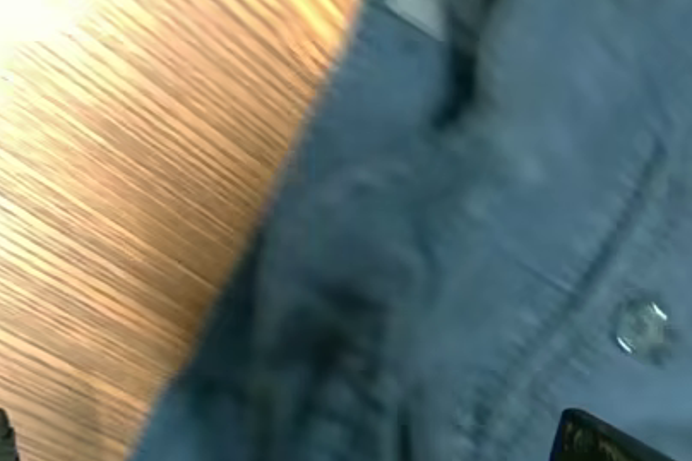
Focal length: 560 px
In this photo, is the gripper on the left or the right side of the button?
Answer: Left
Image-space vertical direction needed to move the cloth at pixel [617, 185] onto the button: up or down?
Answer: Down
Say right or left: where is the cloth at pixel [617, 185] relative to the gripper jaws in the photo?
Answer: Right
